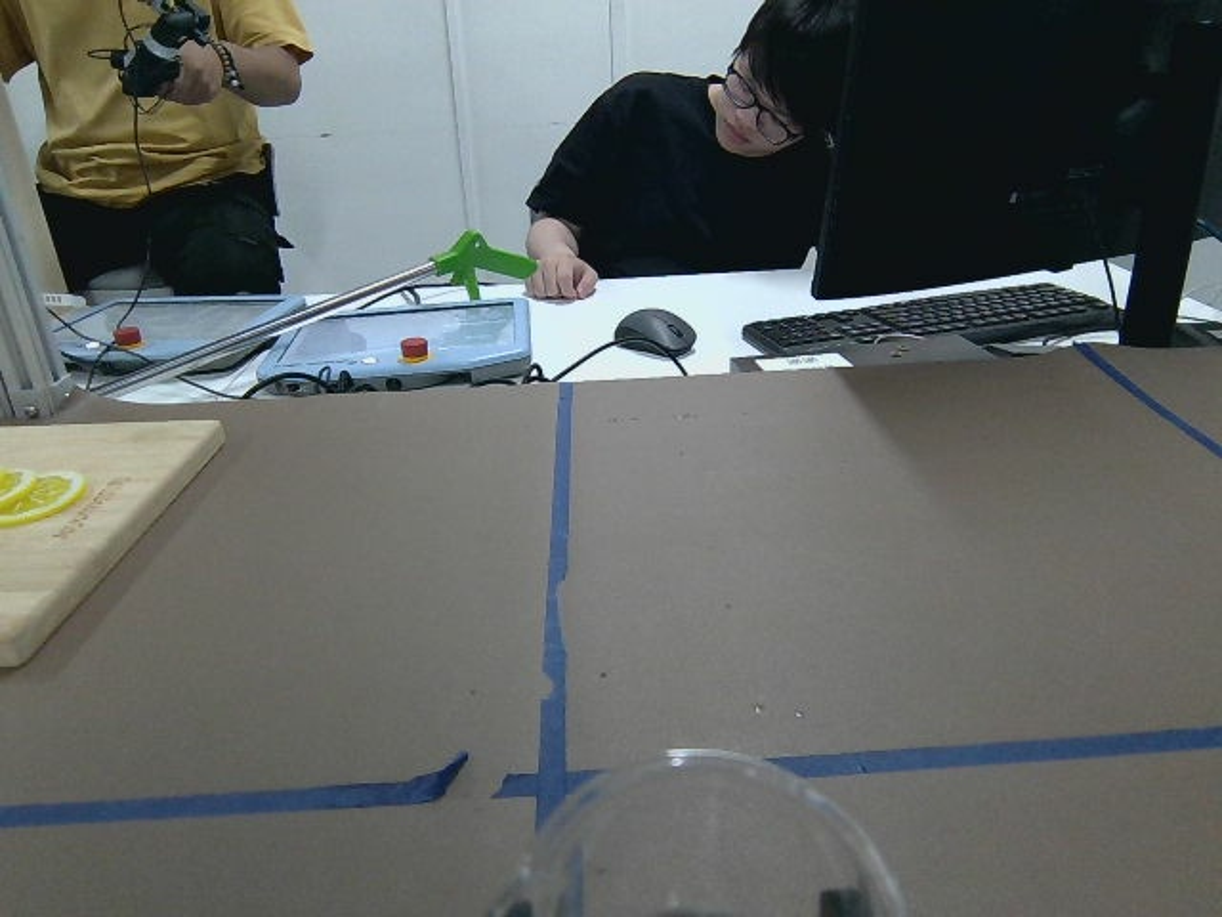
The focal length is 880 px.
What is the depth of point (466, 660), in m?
0.387
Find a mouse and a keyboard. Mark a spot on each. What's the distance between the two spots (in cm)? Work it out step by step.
Mouse: pixel (659, 325), depth ≈ 103.2 cm
Keyboard: pixel (1037, 310), depth ≈ 106.1 cm
Offset across the image ≈ 45.7 cm
Depth offset = 106.1 − 103.2 = 2.9 cm
Total distance = √(offset across the image² + depth offset²) = √(45.7² + 2.9²) = 45.8 cm
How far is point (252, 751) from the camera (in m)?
0.342
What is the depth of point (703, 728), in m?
0.344
